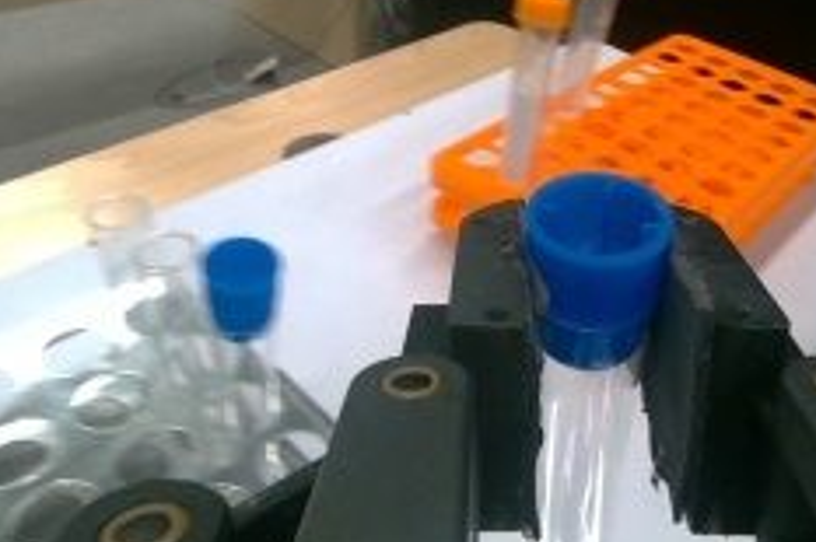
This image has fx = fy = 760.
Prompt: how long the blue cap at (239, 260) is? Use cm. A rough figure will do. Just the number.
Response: 2

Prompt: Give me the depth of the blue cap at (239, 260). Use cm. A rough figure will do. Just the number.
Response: 16

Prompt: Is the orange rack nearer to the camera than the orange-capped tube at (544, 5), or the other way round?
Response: orange-capped tube

